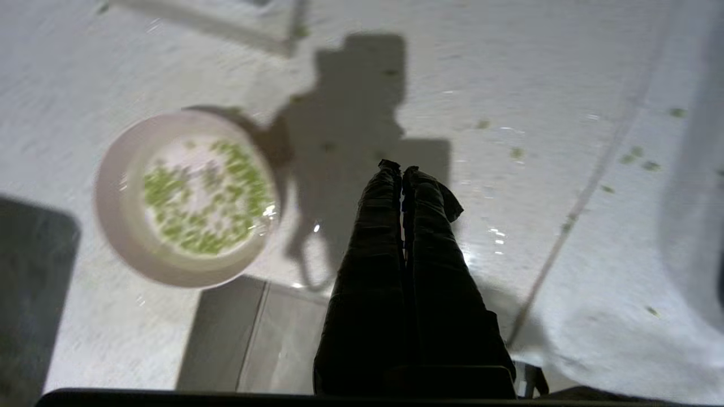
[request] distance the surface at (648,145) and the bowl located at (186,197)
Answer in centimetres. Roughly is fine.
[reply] Roughly 39 centimetres
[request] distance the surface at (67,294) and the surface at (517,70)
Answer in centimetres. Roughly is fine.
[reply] Roughly 41 centimetres
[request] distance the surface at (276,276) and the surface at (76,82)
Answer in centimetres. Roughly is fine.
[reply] Roughly 21 centimetres
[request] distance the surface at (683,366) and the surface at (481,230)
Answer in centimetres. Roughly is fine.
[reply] Roughly 23 centimetres
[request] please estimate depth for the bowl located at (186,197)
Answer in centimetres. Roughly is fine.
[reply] Roughly 28 centimetres
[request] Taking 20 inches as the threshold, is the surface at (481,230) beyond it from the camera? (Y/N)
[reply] N
